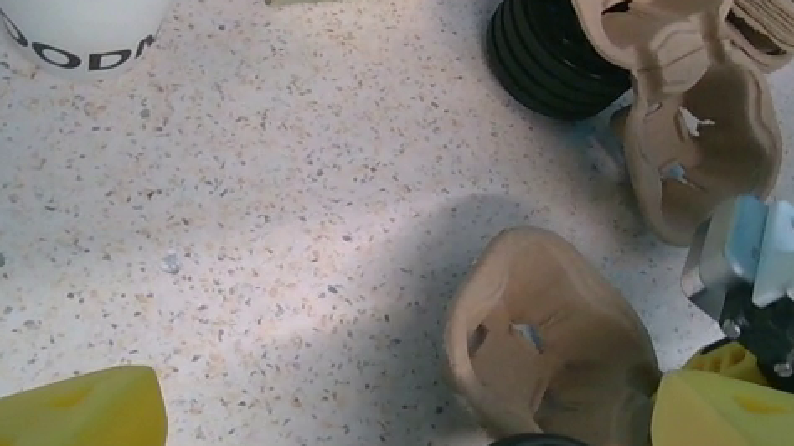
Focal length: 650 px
If we want the gripper farther from the brown cup carrier @ (550, 347), do we nudge it right or left?
Left

Would the gripper fingertips undershoot the brown cup carrier @ (550, 347) given a forward move of 24 cm? Write 1 for yes and 0 for no.
0

